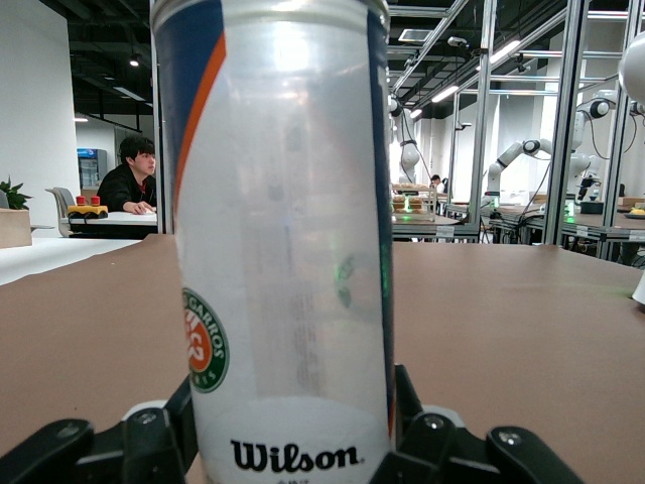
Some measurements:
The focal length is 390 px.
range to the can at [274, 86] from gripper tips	4.8 inches
